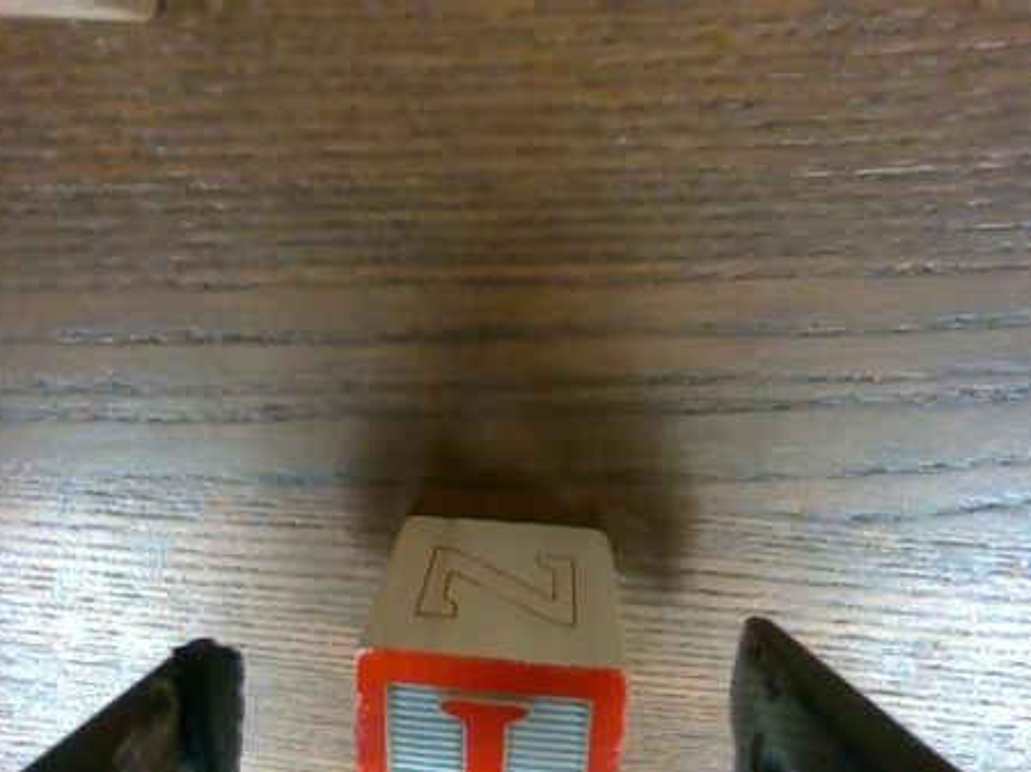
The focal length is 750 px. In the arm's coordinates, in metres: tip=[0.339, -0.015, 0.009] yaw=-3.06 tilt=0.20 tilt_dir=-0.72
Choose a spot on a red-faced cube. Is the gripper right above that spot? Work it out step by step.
Red-faced cube: pixel (493, 688)
Spot straight below the gripper: (453, 676)
Gap right in the image: about 0.007 m
Gap up in the image: about 0.009 m
Image right, in the arm's axes = (cos(yaw), sin(yaw)) = (cos(-3.06), sin(-3.06)) = (-0.997, -0.082)
Image up, in the arm's axes = (-sin(yaw), cos(yaw)) = (0.082, -0.997)
Move = gap right * image right + gap up * image up = 0.007 * (-0.997, -0.082) + 0.009 * (0.082, -0.997) = (-0.006, -0.010) m
New position = tip + move = (0.339, -0.015) + (-0.006, -0.010) = (0.333, -0.025) m
Distance to move = sqrt((-0.006)^2 + (-0.010)^2) = 0.012 m
Lined up (within 0.02 m)? 0.012 < 0.02, so yes
